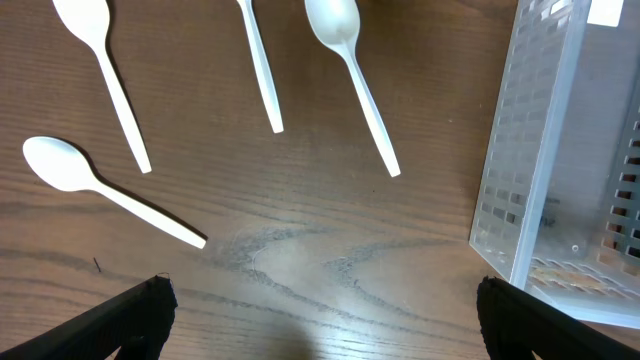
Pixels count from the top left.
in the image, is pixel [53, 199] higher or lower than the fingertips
higher

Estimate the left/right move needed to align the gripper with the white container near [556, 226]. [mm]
right by 197mm

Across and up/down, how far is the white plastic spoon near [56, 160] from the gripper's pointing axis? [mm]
left by 219mm; down by 29mm

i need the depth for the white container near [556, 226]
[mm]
roughly 270mm

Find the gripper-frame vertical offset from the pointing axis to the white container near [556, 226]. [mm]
down by 81mm

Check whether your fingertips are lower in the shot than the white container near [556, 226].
yes

